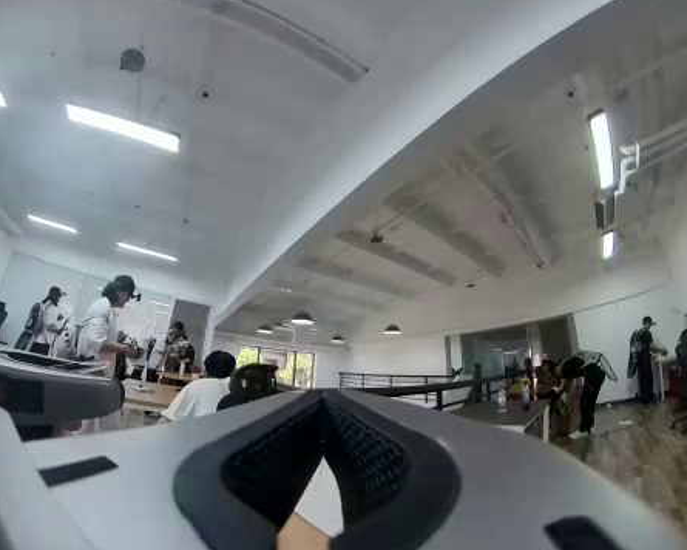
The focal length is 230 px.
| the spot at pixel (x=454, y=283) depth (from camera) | 6.52 meters |
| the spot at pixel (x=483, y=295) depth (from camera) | 5.84 meters |
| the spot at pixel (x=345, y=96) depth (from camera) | 1.98 meters |
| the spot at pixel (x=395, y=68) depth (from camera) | 1.34 meters |
